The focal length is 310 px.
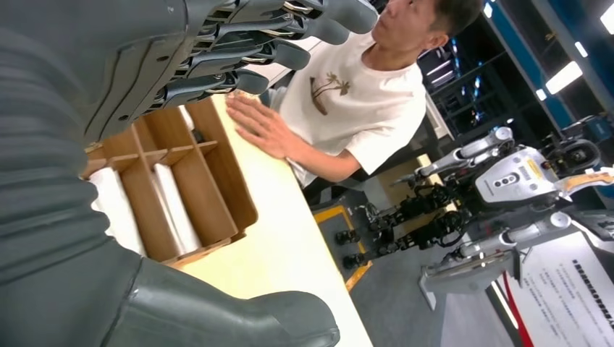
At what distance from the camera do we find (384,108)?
29.32 inches

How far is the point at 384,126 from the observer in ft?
2.465

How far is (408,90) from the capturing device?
72.0 cm

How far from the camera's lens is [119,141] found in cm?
25.9
